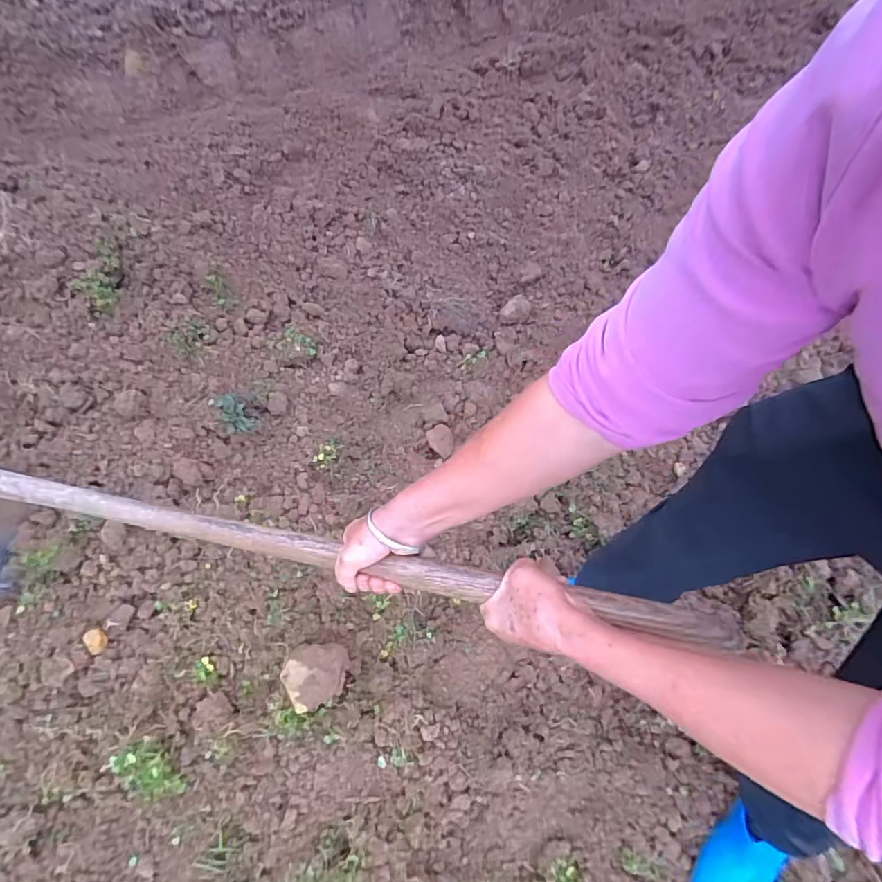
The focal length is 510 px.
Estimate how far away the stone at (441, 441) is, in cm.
105.0
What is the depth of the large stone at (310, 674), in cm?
84.3
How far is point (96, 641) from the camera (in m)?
0.851
